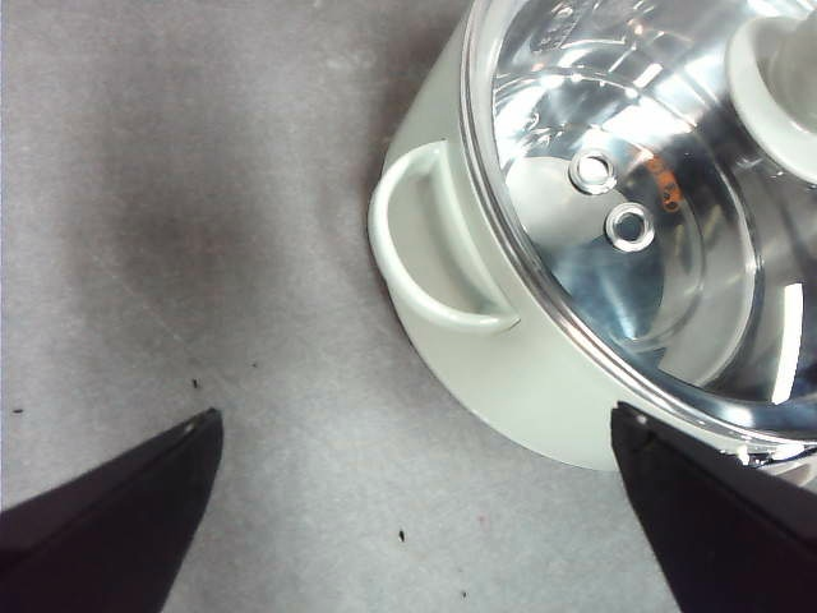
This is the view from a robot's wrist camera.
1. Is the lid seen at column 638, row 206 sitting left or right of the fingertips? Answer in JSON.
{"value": "right"}
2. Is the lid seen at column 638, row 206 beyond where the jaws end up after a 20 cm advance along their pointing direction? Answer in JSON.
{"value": true}
